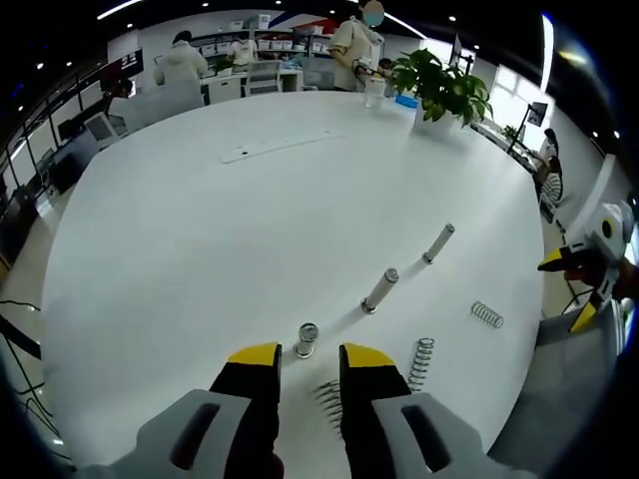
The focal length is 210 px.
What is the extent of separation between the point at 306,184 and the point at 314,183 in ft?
0.04

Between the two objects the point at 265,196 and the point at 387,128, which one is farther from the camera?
the point at 387,128

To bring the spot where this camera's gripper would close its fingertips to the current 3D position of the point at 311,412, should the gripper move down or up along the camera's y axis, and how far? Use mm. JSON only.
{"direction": "down", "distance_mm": 70}

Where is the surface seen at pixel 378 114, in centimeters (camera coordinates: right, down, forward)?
(25.6, -53.0, 68.0)

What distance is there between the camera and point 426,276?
22.0cm

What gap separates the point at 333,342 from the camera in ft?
0.56

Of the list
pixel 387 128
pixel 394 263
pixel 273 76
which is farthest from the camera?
pixel 273 76

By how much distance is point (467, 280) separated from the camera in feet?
0.72

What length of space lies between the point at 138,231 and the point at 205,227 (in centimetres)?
11.7

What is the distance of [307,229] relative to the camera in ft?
0.82

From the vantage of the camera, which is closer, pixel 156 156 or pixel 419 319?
pixel 419 319

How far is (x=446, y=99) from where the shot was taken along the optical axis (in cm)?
44.8

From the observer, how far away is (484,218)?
0.32m

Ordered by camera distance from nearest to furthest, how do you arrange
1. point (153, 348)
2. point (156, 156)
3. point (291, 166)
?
point (153, 348) < point (291, 166) < point (156, 156)

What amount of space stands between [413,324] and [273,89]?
3.11 metres

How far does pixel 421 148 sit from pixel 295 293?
547mm

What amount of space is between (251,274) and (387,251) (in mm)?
156

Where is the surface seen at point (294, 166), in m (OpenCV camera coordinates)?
(-0.034, -0.141, 0.339)

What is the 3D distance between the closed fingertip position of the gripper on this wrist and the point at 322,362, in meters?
0.06

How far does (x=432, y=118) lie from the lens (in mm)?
520

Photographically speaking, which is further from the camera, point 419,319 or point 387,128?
point 387,128

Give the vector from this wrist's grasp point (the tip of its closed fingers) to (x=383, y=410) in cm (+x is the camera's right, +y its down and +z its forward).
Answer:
(2.0, -0.4, -6.3)

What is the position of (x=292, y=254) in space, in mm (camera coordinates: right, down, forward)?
(-23, 7, 223)

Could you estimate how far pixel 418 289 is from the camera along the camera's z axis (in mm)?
208

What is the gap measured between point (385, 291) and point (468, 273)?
0.17m

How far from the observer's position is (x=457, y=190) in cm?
36.7

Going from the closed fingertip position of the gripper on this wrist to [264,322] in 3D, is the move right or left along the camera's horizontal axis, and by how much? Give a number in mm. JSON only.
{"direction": "left", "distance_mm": 48}
